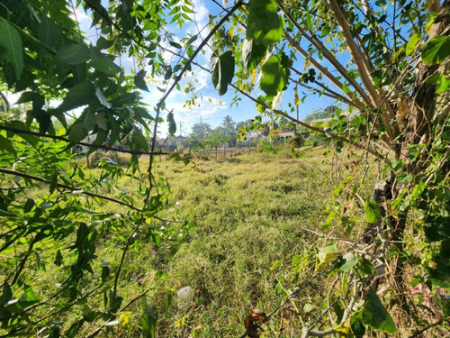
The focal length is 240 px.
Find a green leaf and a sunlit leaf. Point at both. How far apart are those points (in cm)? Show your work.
Green leaf: at (377, 315), depth ≈ 51.1 cm
Sunlit leaf: at (222, 71), depth ≈ 50.4 cm
Difference across the image ≈ 60.1 cm
Depth difference = 51.1 - 50.4 = 0.7 cm
Straight-line distance = sqrt(difference across the image^2 + depth difference^2) = sqrt(60.1^2 + 0.7^2) = 60.1 cm
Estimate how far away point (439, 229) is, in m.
0.654
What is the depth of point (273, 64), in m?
0.451
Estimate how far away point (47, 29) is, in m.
0.482
